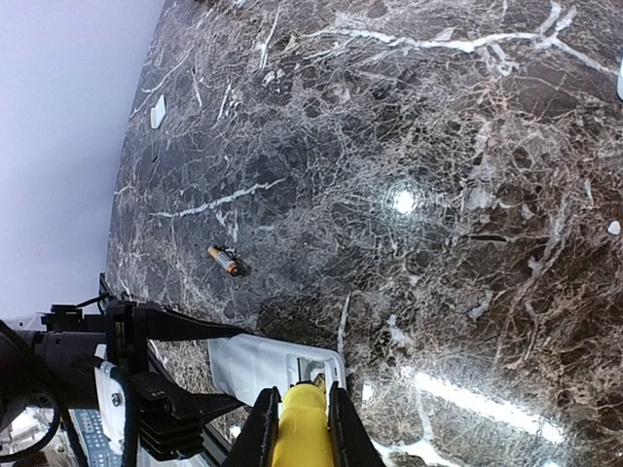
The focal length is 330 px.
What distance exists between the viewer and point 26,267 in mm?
533

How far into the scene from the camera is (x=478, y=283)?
13.7 centimetres

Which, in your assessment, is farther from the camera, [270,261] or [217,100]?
[217,100]

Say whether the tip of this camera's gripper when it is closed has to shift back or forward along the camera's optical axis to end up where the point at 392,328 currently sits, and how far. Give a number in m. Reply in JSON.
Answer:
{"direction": "forward", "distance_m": 0.073}

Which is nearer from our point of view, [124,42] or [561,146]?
[561,146]

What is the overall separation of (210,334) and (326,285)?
3.49 inches

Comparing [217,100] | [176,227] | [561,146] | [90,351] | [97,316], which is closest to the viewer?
[561,146]

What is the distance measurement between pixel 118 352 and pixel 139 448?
2.98 inches

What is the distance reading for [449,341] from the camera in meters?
0.14

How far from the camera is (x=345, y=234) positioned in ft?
0.64

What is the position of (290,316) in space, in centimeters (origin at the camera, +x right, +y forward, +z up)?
(-0.8, 22.1, -5.6)

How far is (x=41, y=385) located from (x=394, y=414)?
215 millimetres

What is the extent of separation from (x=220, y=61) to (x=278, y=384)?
0.33 m

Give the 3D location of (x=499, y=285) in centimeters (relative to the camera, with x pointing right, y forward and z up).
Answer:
(8.8, 13.0, -2.3)

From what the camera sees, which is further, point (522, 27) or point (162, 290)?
point (162, 290)

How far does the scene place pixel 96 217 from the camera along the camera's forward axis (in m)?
0.63

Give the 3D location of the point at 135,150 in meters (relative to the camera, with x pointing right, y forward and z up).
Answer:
(-0.296, 0.530, 0.149)

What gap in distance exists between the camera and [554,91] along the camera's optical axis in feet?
0.37

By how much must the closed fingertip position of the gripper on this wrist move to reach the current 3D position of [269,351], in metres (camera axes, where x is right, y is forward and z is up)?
(-0.022, 0.116, -0.025)

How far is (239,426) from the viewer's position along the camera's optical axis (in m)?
0.25

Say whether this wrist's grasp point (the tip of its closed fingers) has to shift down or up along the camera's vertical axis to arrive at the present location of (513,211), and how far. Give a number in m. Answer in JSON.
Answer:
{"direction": "up", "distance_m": 0.062}

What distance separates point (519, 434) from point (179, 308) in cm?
33.1

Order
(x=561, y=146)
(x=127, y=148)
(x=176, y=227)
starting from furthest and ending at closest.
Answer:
(x=127, y=148) → (x=176, y=227) → (x=561, y=146)

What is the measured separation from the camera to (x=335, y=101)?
0.21 metres

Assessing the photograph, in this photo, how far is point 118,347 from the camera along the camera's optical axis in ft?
0.58

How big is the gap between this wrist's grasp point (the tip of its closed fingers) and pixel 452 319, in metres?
0.09

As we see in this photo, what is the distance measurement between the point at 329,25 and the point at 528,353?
0.801 ft
